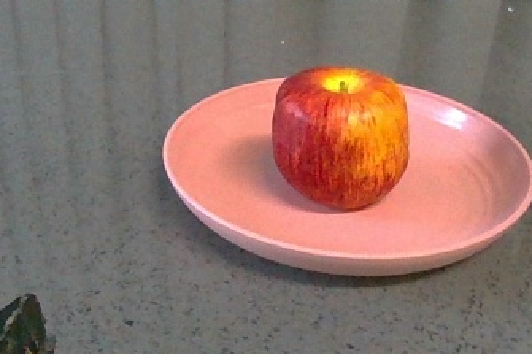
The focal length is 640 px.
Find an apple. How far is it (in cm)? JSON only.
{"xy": [340, 137], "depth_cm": 29.8}
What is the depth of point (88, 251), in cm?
31.3
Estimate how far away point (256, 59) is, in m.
0.56
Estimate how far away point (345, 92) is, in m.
0.31
